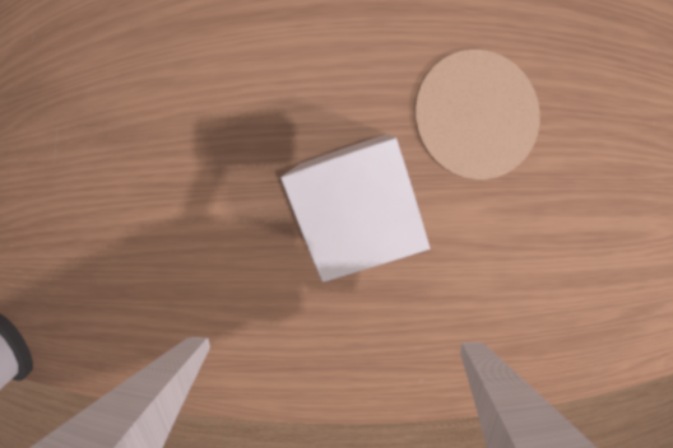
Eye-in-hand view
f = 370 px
Teleop check — nudging the hand 60 mm forward, would it still be short of the coaster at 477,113?
=> Yes
Along the approach vector, what's the offset from the TCP to the block (millimetres)?
=> 87 mm
the depth at the spot at 108,47 (millimetres)?
=> 210 mm
So is the coaster left of the fingers, or right of them?
=> Right
